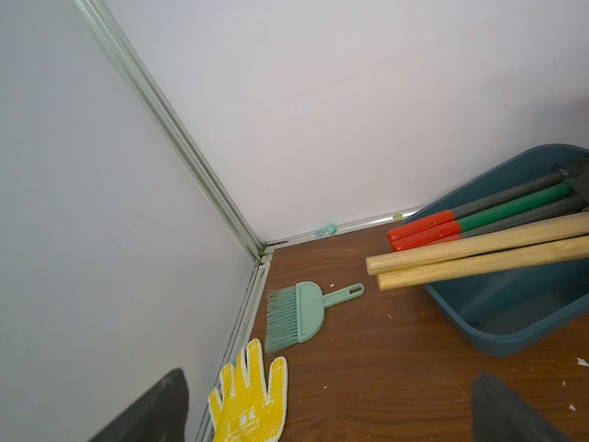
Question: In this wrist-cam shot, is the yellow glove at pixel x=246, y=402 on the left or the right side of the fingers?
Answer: That's left.

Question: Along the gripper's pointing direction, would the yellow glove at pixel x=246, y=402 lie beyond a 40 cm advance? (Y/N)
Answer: N

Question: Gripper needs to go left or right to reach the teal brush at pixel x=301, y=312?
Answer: Easy: left.

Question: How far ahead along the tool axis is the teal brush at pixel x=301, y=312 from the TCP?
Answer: 32.5 cm in the pointing direction.

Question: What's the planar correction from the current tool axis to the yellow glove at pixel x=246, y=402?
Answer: Go 11.9 cm to the left and 34.7 cm down.

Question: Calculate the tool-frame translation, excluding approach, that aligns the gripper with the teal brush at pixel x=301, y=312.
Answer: To center the teal brush at pixel x=301, y=312 on the tool axis, the gripper moves 4.2 cm to the left and 29.3 cm down.

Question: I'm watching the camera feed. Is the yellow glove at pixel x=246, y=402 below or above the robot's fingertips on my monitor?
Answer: In the picture, the yellow glove at pixel x=246, y=402 is below the robot's fingertips.

